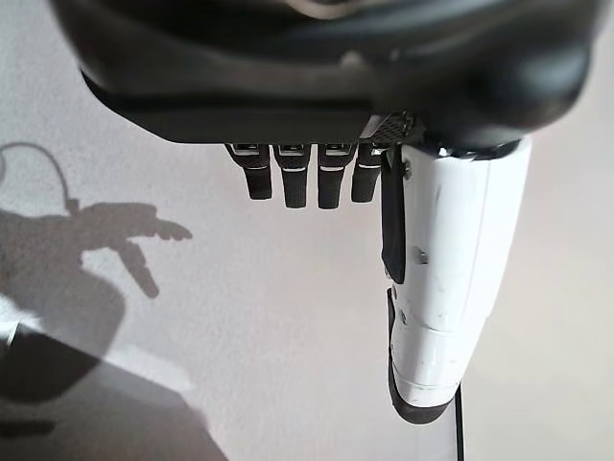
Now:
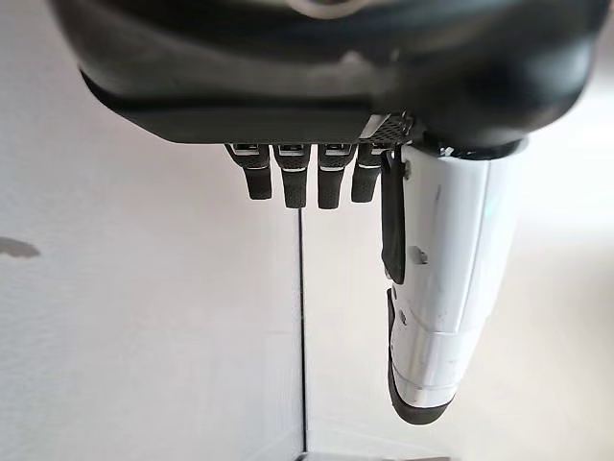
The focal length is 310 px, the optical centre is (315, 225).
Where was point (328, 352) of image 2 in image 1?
[484, 377]
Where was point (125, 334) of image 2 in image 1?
[295, 340]
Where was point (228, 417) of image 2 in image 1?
[380, 429]
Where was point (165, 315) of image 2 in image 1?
[325, 324]
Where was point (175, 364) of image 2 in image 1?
[333, 371]
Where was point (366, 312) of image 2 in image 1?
[535, 338]
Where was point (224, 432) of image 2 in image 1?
[376, 444]
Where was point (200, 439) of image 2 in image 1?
[355, 446]
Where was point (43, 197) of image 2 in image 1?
[238, 221]
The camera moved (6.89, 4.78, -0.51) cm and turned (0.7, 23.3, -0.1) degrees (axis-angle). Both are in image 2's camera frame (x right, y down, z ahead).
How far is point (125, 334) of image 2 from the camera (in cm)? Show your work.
Match in image 1: (295, 340)
Lens distortion: small
With the camera's turn undone = (295, 340) rotated by (-0.7, -23.3, 0.1) degrees = (156, 358)
Disparity in x = 156 - 125 = 31 px
Pixels from centre = 156 - 315 = -159 px
Depth = (focal length × move right - pixels from centre × move ahead) / disparity = (310 × 6.89 - (-159) × (-0.51)) / 31 = (2135.9 - 81.09) / 31 = 2054.81 / 31 = 66.3 cm
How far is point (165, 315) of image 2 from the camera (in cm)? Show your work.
Match in image 1: (325, 324)
Lens distortion: small
With the camera's turn undone = (325, 324) rotated by (-0.7, -23.3, 0.1) degrees = (193, 336)
Disparity in x = 193 - 165 = 28 px
Pixels from centre = 193 - 315 = -122 px
Depth = (focal length × move right - pixels from centre × move ahead) / disparity = (310 × 6.89 - (-122) × (-0.51)) / 28 = (2135.9 - 62.22) / 28 = 2073.68 / 28 = 74.1 cm
